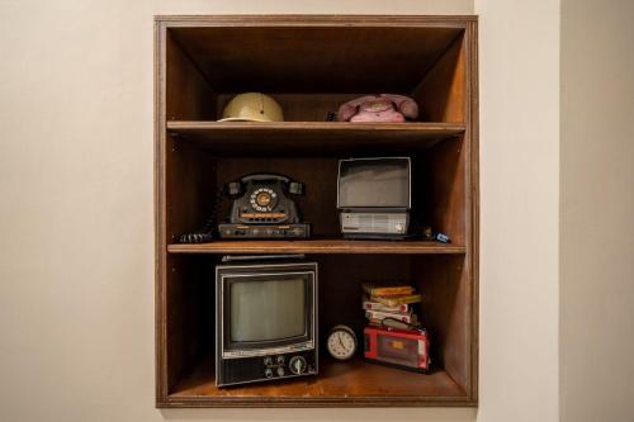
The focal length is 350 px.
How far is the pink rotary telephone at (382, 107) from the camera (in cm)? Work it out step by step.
Edge pixels: (338, 108), (418, 108)
True size across the view ~ 30.5 cm
Apparent size = 418 - 338 = 80 px
Distance from the camera = focal length * true size / apparent size = 350 * 30.5 / 80 = 133.4 cm
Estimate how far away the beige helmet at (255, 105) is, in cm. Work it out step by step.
Edge pixels: (218, 119), (283, 120)
True size across the view ~ 24.0 cm
Apparent size = sqrt((283 - 218)**2 + (120 - 119)**2) = 65 px
Distance from the camera = focal length * true size / apparent size = 350 * 24.0 / 65 = 129.2 cm
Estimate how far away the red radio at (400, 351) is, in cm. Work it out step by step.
Edge pixels: (363, 346), (429, 351)
True size across the view ~ 24.5 cm
Apparent size = sqrt((429 - 363)**2 + (351 - 346)**2) = 66 px
Distance from the camera = focal length * true size / apparent size = 350 * 24.5 / 66 = 129.9 cm
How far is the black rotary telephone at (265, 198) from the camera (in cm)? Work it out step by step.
Edge pixels: (227, 191), (303, 191)
True size across the view ~ 29.6 cm
Apparent size = 303 - 227 = 76 px
Distance from the camera = focal length * true size / apparent size = 350 * 29.6 / 76 = 136.3 cm
